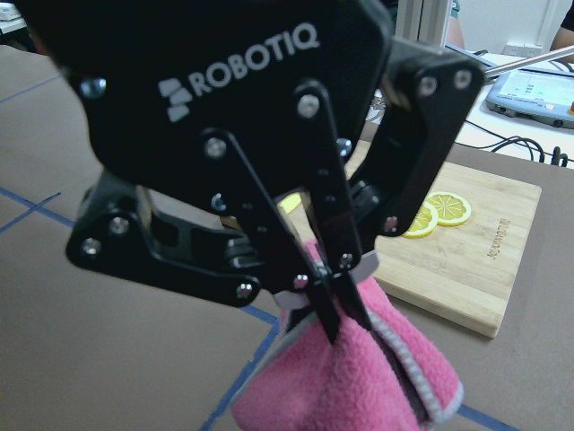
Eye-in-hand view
Q: Estimate the real-world distance between the spot at (387, 185) and the spot at (474, 190). (in cm) Leave out the unit.
A: 43.5
Q: How much distance separates the camera from the spot at (87, 216) (cm)? Leave out the unit.
A: 11.1
Q: Range to the spot at (195, 250) (cm)? Leave out the unit.
A: 13.5
Q: How distant is the spot at (404, 410) from the spot at (148, 401) (cm)? Leave out the unit.
A: 28.6
